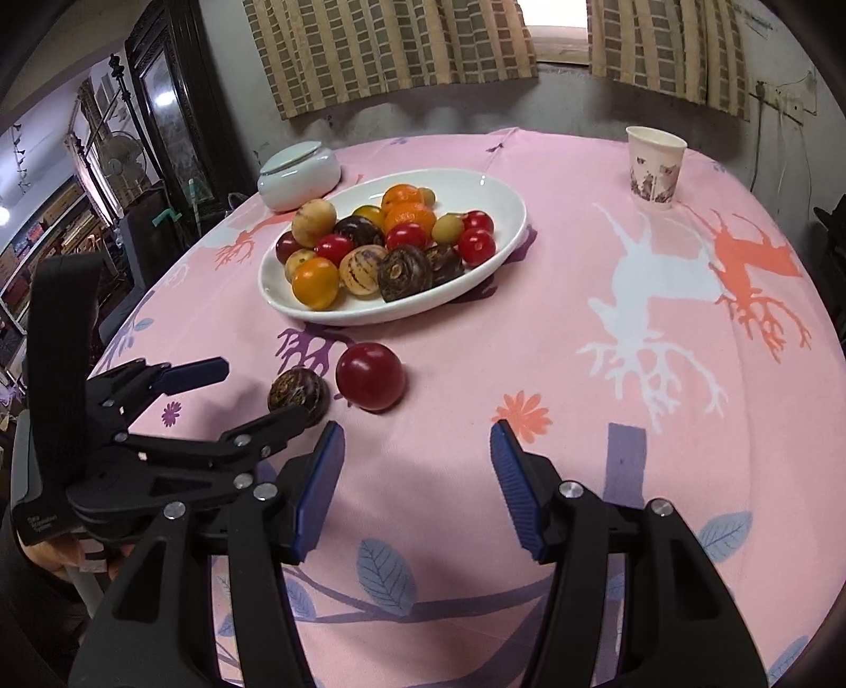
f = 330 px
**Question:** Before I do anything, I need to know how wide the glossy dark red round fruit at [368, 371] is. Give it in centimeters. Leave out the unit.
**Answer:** 4

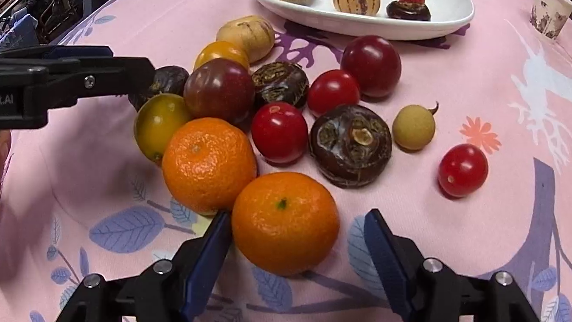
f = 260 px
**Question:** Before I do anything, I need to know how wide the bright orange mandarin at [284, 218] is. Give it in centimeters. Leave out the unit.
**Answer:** 4

